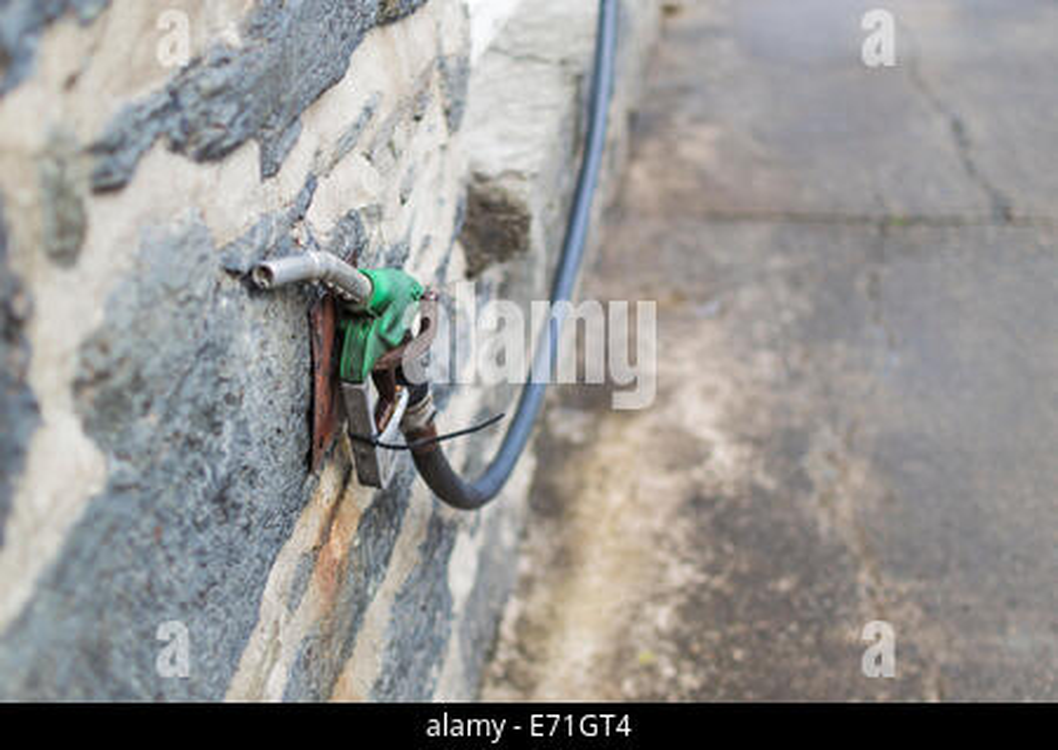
The width of the green plastic grip is 6 cm.
The z-distance from the camera to the green plastic grip is 171 cm.
